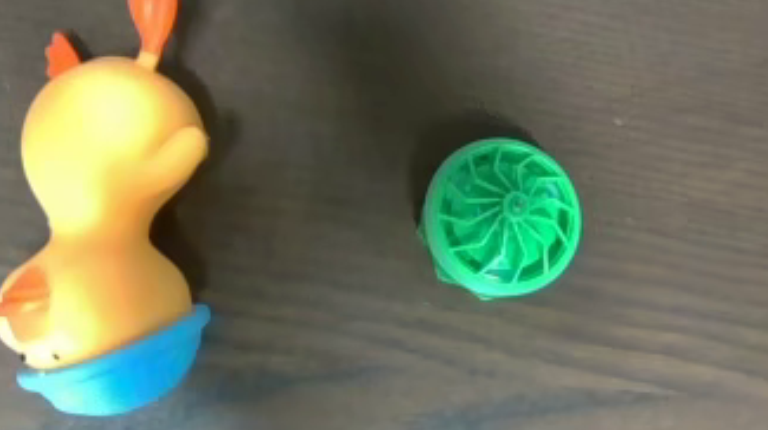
Suppose the green ball near column 504, row 223 is moved to where the yellow duck near column 114, row 138 now sits. Which way does it go in the image, left or right?
Answer: Left.
If the robot must leave behind whichever item appears nearer the bottom of the photo, which of the yellow duck near column 114, row 138 or the green ball near column 504, row 223 does it take?
Answer: The yellow duck.
If the green ball near column 504, row 223 is going to bump into the yellow duck near column 114, row 138 by moving sideways, it has to move which way in the picture, right or left?
Answer: Left.
